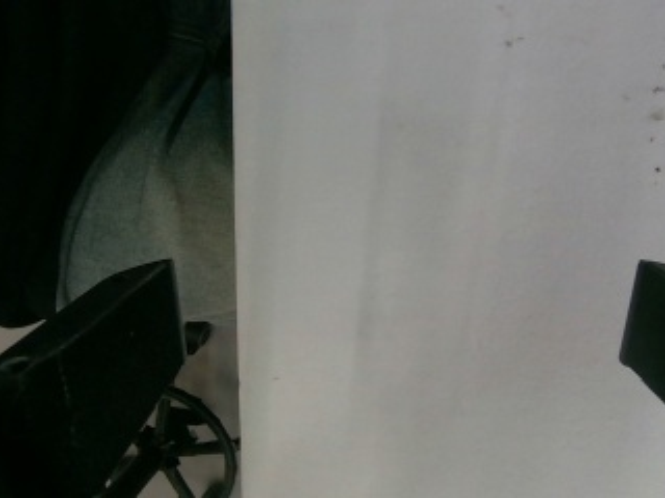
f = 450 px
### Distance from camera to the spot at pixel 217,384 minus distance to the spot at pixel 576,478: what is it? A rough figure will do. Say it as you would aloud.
Seventy-one centimetres

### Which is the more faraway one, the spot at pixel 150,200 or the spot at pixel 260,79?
The spot at pixel 150,200

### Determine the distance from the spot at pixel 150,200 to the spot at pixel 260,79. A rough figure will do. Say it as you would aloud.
Fourteen centimetres

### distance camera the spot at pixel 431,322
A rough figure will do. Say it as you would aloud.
Twenty-one centimetres

